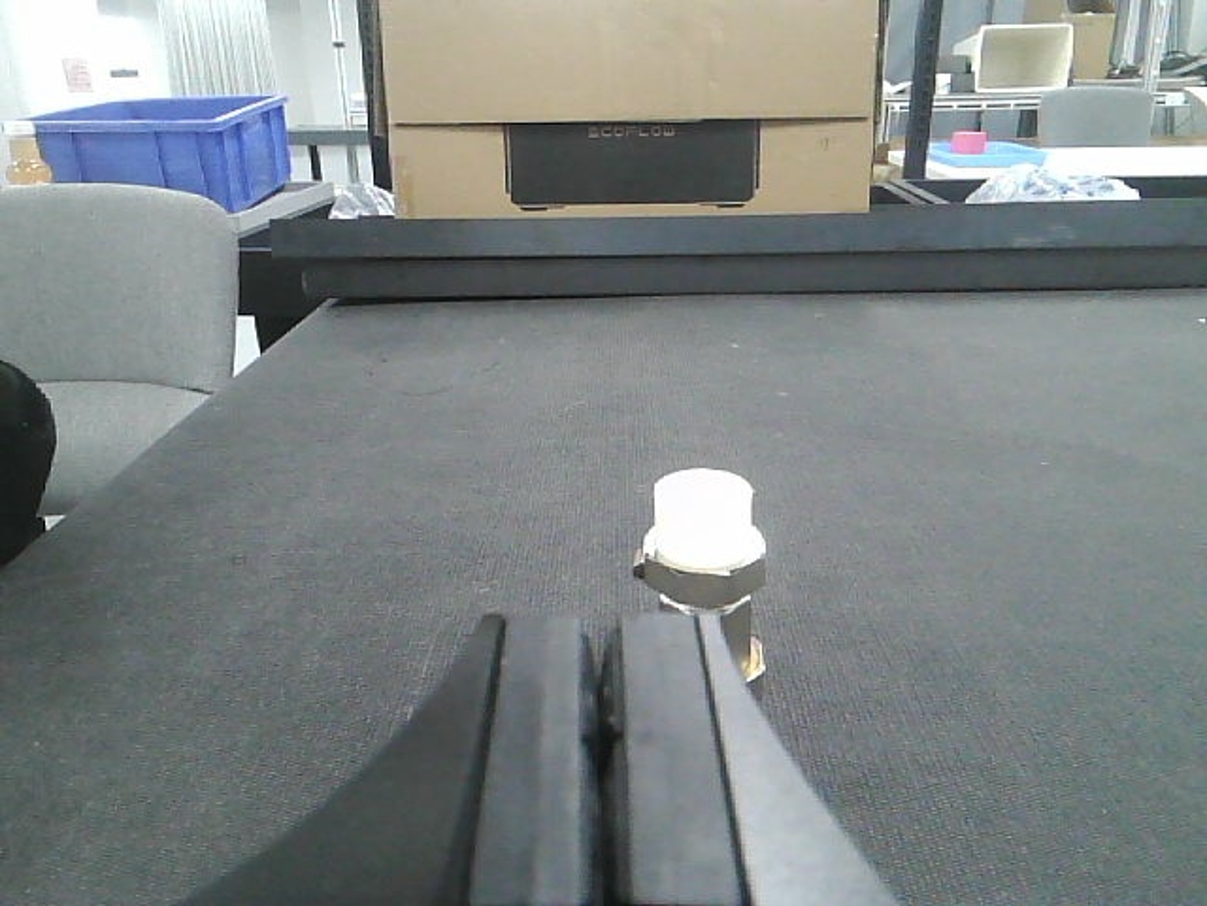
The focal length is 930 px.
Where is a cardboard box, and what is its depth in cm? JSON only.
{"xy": [634, 102], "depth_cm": 85.7}
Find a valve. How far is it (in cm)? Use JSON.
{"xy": [704, 557], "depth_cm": 30.2}
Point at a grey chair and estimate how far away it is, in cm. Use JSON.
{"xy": [102, 301], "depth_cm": 114.0}
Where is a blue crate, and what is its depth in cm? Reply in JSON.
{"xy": [168, 146], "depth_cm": 140.7}
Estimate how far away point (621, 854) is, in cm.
7.0
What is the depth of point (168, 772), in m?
0.314
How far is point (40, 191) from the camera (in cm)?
112.6
